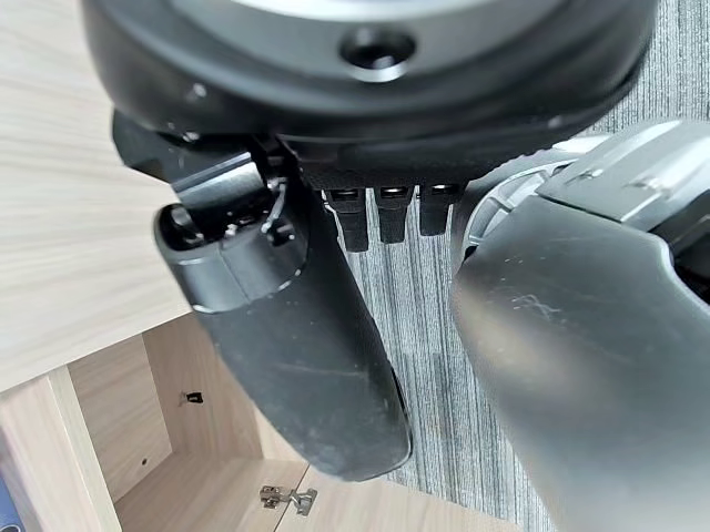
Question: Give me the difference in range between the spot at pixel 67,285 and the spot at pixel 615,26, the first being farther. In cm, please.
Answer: ~22.3 centimeters.

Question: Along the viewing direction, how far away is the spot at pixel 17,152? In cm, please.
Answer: ~24.0 centimeters.

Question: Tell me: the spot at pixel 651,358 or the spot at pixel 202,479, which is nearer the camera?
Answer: The spot at pixel 651,358.

